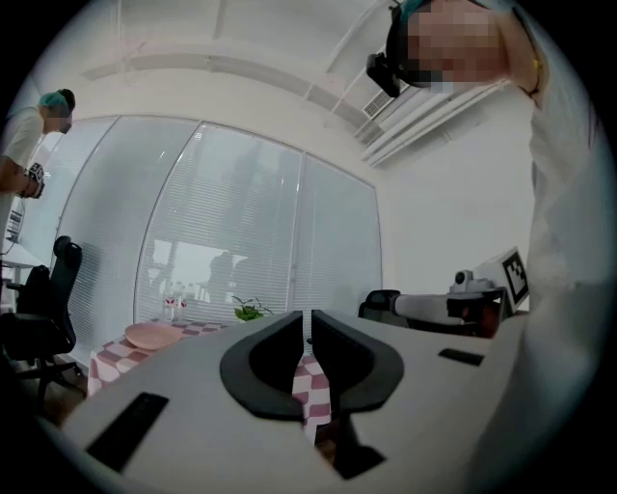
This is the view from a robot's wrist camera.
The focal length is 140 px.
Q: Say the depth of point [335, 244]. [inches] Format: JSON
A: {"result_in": 52.4}
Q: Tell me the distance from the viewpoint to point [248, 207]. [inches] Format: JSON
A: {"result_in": 40.2}
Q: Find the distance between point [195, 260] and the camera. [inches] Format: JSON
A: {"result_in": 31.4}
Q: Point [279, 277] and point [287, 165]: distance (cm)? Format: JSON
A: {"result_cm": 99.6}
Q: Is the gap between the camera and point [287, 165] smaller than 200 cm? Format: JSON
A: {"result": true}
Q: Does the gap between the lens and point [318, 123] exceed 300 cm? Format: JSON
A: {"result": false}
